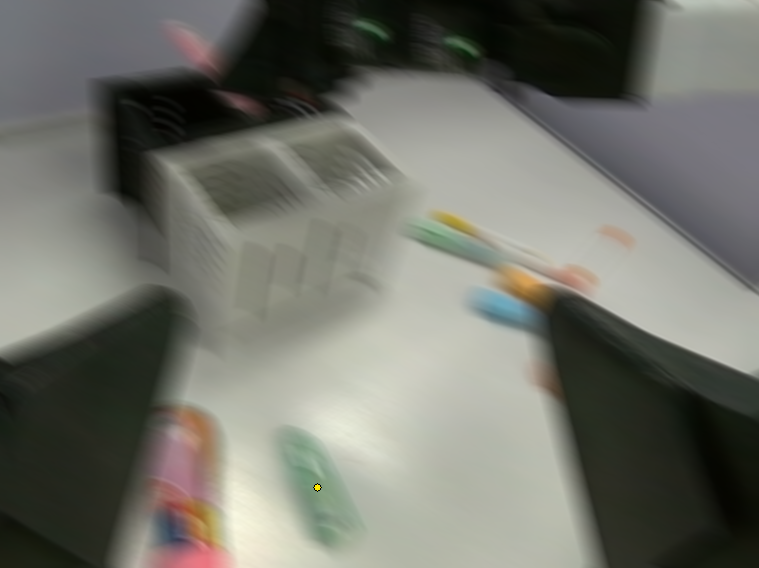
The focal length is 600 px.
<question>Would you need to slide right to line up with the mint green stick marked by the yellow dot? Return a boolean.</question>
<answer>False</answer>
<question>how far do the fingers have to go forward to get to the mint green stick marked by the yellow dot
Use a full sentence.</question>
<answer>The gripper's remaining advance to be level with the mint green stick marked by the yellow dot is 4.7 cm.</answer>
